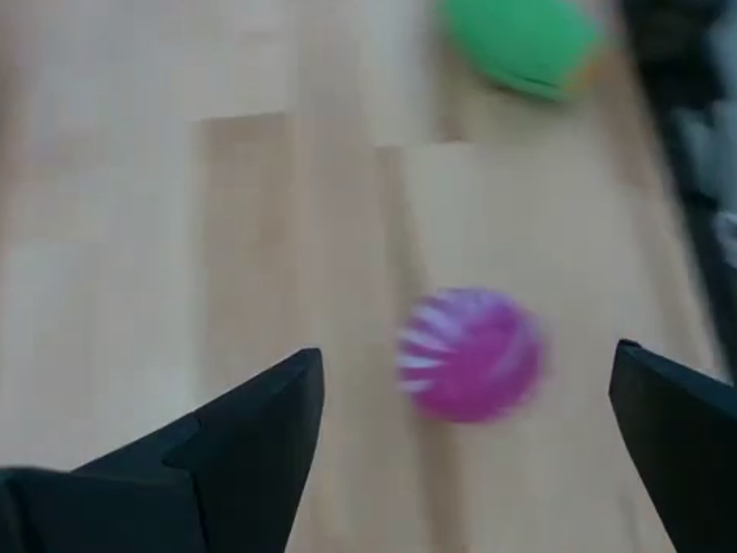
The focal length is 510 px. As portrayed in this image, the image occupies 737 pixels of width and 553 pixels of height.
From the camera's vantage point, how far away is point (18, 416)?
9.03 inches

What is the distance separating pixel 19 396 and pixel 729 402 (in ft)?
0.858

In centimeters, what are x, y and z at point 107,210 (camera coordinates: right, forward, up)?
(-12.5, 25.7, 3.2)

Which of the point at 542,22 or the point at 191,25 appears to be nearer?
the point at 542,22

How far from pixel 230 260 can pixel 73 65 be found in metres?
0.145

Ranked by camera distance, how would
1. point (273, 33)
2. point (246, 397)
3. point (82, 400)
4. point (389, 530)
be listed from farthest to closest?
point (273, 33)
point (82, 400)
point (389, 530)
point (246, 397)

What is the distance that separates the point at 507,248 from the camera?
0.239 m

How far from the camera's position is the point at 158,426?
0.224m

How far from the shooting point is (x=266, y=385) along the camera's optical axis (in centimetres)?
8.8

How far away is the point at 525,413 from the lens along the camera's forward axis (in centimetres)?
21.6

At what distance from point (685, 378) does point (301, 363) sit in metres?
0.068

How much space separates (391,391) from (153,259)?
0.417 ft

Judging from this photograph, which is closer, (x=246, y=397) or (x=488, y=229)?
(x=246, y=397)

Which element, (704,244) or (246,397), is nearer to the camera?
(246,397)

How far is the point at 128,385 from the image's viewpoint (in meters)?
0.230

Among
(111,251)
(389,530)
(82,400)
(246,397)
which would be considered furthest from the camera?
(111,251)

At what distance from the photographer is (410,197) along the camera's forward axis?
25.0cm

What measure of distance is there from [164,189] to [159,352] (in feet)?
0.263

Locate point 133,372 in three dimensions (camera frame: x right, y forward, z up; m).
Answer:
(-0.102, 0.232, -0.042)

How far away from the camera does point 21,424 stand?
22.8 cm

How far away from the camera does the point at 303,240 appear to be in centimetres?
24.6

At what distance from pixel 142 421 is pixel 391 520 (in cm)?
11.3

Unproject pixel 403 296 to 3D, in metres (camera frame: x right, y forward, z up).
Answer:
(0.017, 0.235, -0.009)
